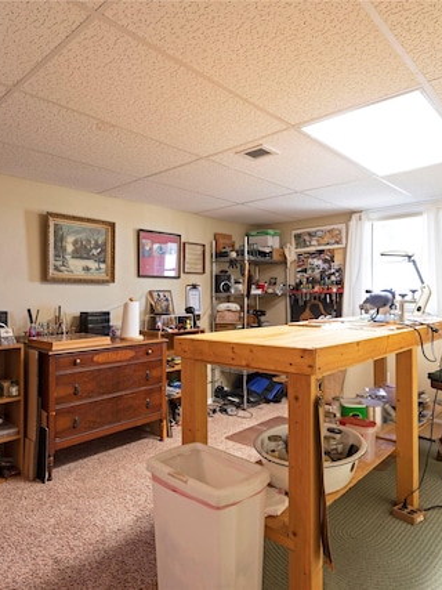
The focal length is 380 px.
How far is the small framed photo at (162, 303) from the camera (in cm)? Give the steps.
Opposite edges: (148, 302), (173, 302)
True size ≈ 25.4 cm
Size in pixels = 173 - 148 = 25 px
Distance = focal length * true size / size in pixels = 380 * 25.4 / 25 = 386.1 cm
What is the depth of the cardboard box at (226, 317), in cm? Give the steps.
Opposite edges: (215, 316), (241, 318)
True size ≈ 29.8 cm
Size in pixels = sqrt((241 - 215)^2 + (318 - 316)^2) = 26 px
Distance = focal length * true size / size in pixels = 380 * 29.8 / 26 = 435.5 cm
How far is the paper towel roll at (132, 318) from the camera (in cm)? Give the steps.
Opposite edges: (131, 297), (131, 339)
True size ≈ 36.1 cm
Size in pixels = 339 - 297 = 42 px
Distance = focal length * true size / size in pixels = 380 * 36.1 / 42 = 326.6 cm
